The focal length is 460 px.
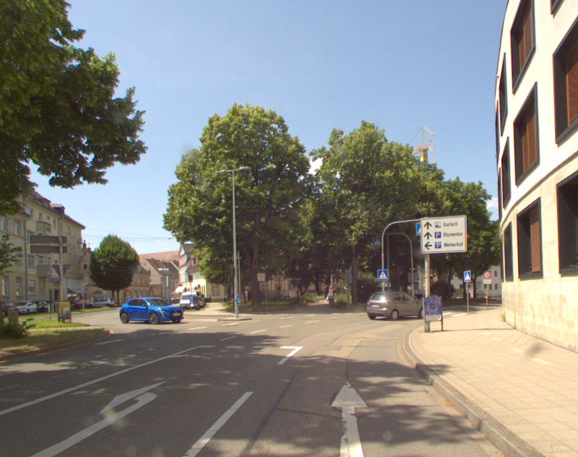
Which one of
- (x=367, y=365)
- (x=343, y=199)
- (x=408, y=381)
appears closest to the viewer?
(x=408, y=381)

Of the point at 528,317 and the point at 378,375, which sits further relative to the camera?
the point at 528,317

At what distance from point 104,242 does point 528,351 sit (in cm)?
8129

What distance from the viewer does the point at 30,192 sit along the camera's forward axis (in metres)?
18.6

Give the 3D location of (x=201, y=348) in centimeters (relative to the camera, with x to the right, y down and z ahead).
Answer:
(-252, 345, 1331)

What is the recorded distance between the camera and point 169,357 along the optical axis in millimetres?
11477

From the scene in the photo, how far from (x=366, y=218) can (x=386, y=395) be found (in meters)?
30.2

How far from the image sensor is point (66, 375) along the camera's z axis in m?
9.23

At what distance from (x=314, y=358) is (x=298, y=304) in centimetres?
3131

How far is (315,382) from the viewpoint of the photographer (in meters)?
7.79

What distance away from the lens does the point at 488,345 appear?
1109 cm

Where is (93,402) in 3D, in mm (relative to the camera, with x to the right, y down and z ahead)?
(-2853, 2522, 6731)

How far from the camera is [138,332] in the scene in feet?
65.3

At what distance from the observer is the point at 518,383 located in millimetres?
6403

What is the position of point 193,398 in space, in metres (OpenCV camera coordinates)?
(-1.43, 2.53, 6.83)

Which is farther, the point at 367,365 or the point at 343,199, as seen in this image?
the point at 343,199

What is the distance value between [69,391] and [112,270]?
76.2 metres

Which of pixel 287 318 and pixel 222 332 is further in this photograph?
pixel 287 318

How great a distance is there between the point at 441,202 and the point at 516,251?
34.4m

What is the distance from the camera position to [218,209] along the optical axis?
118ft

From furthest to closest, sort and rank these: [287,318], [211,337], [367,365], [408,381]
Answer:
[287,318]
[211,337]
[367,365]
[408,381]

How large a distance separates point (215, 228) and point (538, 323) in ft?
85.5

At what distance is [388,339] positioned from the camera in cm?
1527
